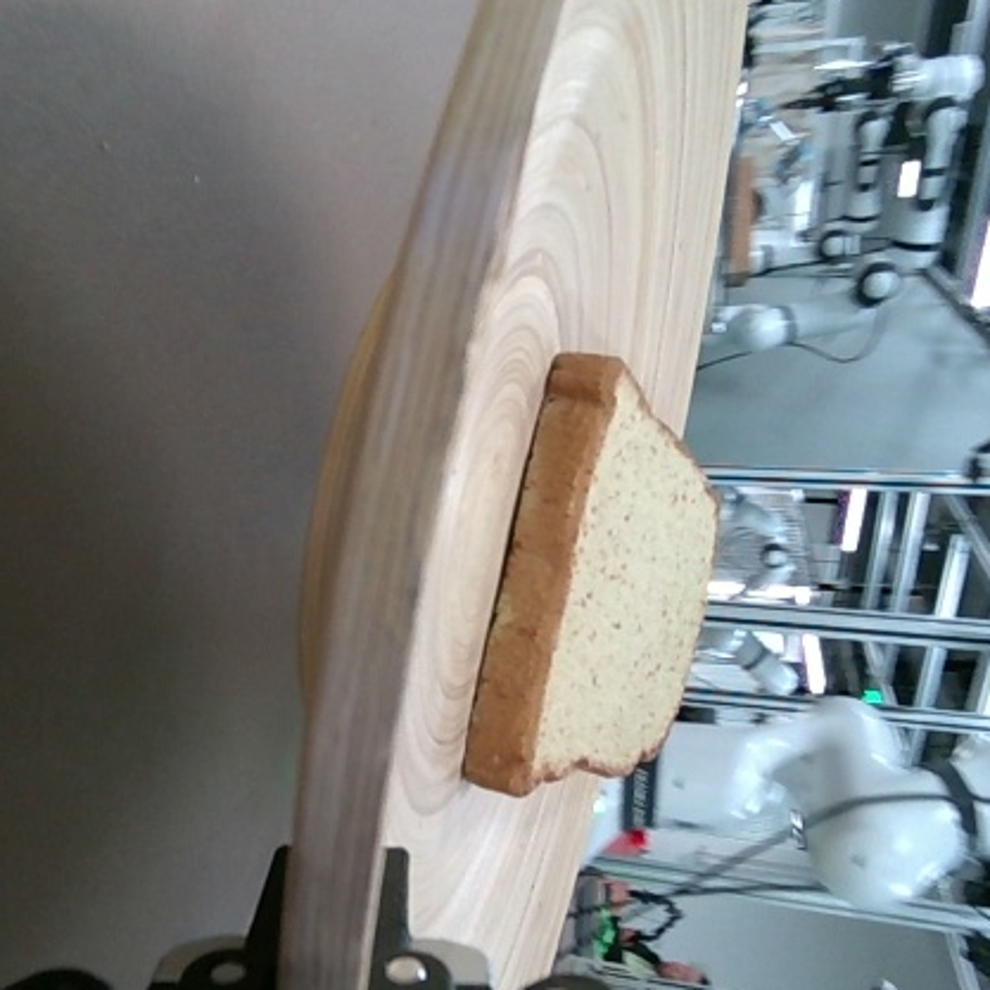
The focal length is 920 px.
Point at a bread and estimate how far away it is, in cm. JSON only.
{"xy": [613, 537], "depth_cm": 21.2}
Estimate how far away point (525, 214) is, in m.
0.17
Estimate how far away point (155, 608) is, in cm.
27.0
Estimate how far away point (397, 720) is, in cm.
9.1
